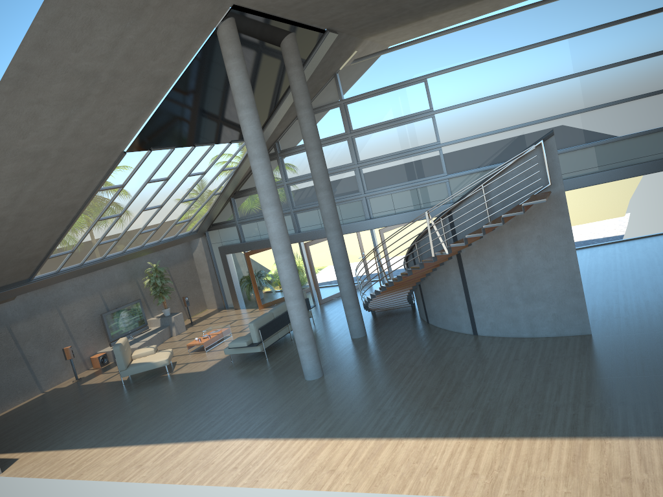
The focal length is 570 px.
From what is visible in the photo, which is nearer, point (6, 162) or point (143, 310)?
point (6, 162)

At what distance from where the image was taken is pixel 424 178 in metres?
15.9

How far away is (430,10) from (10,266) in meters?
11.5

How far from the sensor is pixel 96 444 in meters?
10.5

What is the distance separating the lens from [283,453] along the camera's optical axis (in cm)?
839

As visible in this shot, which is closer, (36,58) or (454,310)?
(36,58)

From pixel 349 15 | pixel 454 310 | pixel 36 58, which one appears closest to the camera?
pixel 36 58

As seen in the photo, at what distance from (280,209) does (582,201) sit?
19371 mm

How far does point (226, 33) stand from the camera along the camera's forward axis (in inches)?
408

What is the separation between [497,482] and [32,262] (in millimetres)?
11503

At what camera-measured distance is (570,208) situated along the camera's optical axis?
81.4 feet

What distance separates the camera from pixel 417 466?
719 centimetres

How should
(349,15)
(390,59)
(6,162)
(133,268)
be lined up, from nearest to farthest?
1. (6,162)
2. (349,15)
3. (390,59)
4. (133,268)

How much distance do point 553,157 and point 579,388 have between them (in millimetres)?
3866

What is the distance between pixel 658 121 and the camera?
1405 cm

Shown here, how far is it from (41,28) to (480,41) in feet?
35.3

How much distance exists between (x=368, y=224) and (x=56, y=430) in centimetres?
936

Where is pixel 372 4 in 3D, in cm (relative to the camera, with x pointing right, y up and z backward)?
(89, 527, -1238)

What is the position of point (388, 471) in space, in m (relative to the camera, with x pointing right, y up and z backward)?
(0.71, -2.81, -7.23)

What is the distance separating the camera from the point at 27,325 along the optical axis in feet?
49.5

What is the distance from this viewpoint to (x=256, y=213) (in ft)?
61.8

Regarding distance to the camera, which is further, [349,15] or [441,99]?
[441,99]

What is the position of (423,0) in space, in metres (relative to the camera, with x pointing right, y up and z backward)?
(2.11, 5.66, -13.12)
